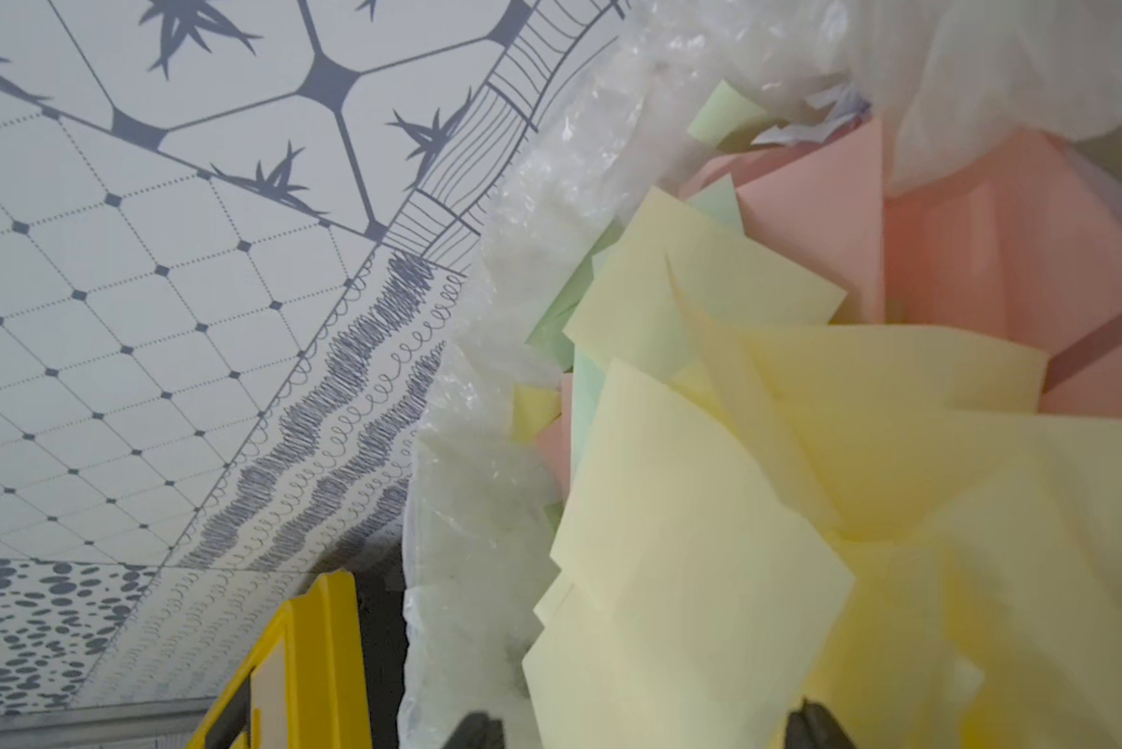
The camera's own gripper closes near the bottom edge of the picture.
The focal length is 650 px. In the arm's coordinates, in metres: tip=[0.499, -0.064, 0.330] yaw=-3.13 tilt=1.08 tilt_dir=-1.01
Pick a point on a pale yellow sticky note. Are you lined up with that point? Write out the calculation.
Pale yellow sticky note: pixel (931, 367)
Where the gripper would land if it went straight down: (725, 732)
Gap right in the picture ≈ 0.037 m
Gap up in the picture ≈ 0.056 m
Picture right, in the arm's axes = (cos(yaw), sin(yaw)) = (cos(-3.13), sin(-3.13)) = (-1.000, -0.012)
Picture up, in the arm's axes = (-sin(yaw), cos(yaw)) = (0.012, -1.000)
Move = gap right · picture right + gap up · picture up = 0.037 · (-1.000, -0.012) + 0.056 · (0.012, -1.000) = (-0.036, -0.056) m
Target = tip + move = (0.499, -0.064) + (-0.036, -0.056) = (0.463, -0.120) m
Distance to move = √((-0.036)² + (-0.056)²) = 0.067 m
Lined up (within 0.02 m)? 0.067 ≥ 0.02, so no
